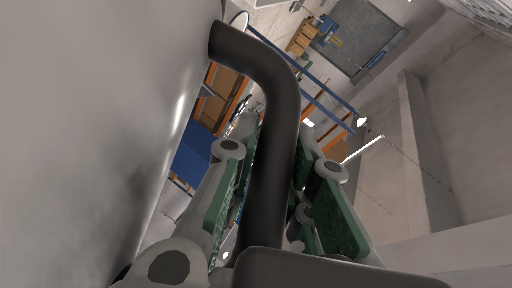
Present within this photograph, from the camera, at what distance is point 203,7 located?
0.107 meters

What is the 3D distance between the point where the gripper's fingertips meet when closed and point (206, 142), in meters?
3.051

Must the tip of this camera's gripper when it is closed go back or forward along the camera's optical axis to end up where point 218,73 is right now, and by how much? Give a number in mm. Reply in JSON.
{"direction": "forward", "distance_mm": 2604}

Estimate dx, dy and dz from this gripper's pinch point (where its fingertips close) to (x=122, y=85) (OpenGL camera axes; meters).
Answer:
(-0.056, 0.034, 0.060)

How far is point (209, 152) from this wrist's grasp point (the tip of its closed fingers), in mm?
2966

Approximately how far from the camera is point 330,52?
1012.8 centimetres

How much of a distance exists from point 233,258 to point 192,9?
4.73 inches

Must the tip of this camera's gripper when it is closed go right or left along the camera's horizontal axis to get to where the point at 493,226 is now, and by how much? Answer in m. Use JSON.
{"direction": "right", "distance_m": 1.852}

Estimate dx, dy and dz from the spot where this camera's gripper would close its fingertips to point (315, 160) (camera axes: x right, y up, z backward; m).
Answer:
(0.022, 0.004, 0.029)

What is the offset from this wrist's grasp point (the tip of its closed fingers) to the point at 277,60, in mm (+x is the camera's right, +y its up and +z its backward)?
(5, 62, 13)

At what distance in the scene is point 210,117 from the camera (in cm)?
331.9

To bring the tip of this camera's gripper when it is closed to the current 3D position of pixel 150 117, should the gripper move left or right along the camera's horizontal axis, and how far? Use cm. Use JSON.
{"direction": "left", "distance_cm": 5.2}

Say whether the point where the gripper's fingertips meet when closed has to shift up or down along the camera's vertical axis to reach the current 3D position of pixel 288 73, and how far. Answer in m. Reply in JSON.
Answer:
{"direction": "up", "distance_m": 0.054}

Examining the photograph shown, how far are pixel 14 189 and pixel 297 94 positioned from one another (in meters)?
0.117

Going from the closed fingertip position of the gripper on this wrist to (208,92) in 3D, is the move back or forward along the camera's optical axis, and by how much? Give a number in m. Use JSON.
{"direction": "forward", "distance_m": 0.089}

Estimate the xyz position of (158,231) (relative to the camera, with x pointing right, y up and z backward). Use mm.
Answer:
(-2361, -2119, -5074)

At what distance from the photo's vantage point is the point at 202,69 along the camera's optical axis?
0.410ft

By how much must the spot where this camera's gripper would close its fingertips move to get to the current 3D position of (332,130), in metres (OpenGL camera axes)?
(1.036, 0.197, -2.724)

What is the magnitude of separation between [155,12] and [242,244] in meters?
0.106

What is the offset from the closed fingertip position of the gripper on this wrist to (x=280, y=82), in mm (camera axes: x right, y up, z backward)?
(6, 48, 15)
